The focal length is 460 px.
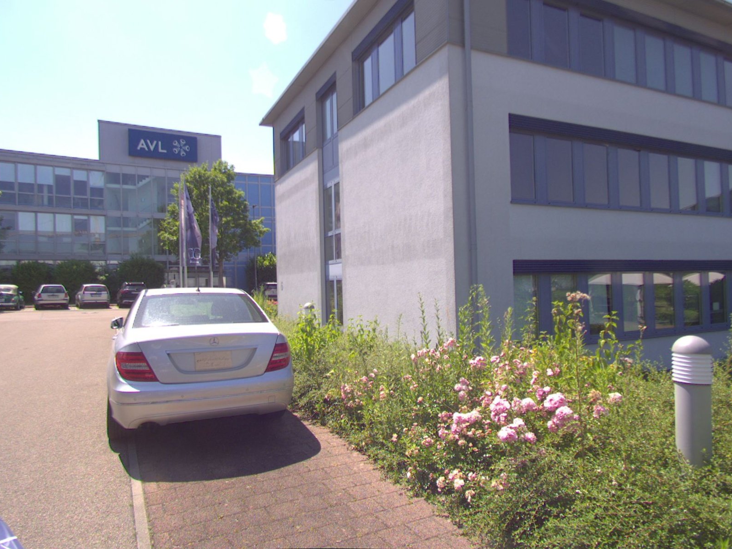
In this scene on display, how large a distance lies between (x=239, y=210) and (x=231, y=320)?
29294 mm

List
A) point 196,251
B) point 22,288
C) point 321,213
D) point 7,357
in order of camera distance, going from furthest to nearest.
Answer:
1. point 22,288
2. point 196,251
3. point 321,213
4. point 7,357

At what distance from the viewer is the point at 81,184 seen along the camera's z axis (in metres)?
35.5

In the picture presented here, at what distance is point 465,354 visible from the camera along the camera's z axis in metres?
9.59

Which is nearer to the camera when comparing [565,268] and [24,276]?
[565,268]

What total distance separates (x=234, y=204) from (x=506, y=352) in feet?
91.8

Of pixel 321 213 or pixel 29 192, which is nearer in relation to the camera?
pixel 321 213

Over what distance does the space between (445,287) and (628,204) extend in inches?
241

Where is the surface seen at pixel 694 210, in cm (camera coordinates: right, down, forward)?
(925, -177, 1362)

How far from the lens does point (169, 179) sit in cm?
3912

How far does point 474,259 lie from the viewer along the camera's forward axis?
9597 millimetres

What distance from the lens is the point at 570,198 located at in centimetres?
1155

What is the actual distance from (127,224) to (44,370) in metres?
38.9

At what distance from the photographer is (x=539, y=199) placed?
35.8 ft

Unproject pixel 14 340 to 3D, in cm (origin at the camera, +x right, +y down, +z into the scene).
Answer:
(-1039, 189, 1278)

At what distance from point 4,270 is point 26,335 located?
24.1 m

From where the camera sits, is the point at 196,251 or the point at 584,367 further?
the point at 196,251

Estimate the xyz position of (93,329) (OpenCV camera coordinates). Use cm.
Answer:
(-978, 193, 1573)

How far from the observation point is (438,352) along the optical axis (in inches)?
398

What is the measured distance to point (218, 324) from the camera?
4.22 metres

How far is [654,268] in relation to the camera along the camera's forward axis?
12.5m

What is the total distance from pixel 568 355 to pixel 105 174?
124ft

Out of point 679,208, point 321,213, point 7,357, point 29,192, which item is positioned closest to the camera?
point 7,357
